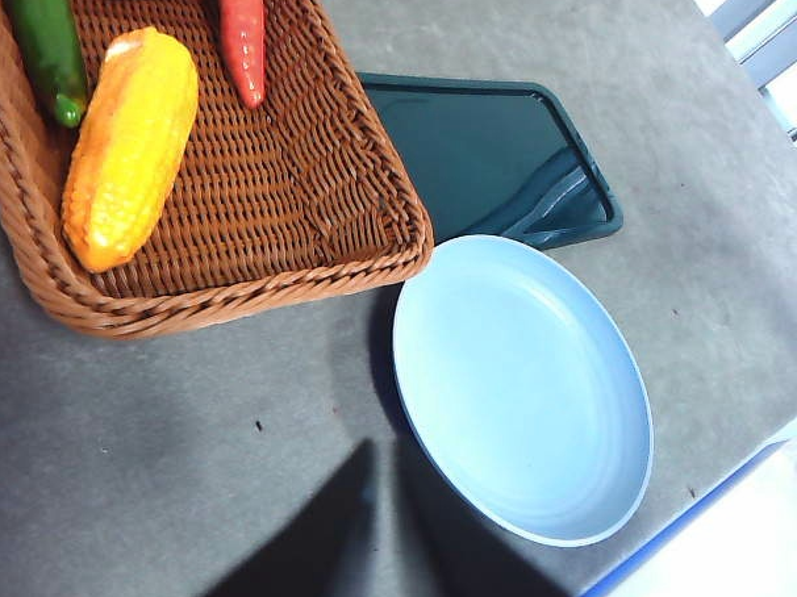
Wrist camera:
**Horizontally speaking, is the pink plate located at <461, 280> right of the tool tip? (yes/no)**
Can't see any pink plate

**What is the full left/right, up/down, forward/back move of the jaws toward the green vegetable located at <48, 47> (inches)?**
6.8 in left; 3.5 in up; 8.8 in forward

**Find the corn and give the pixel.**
<130, 143>

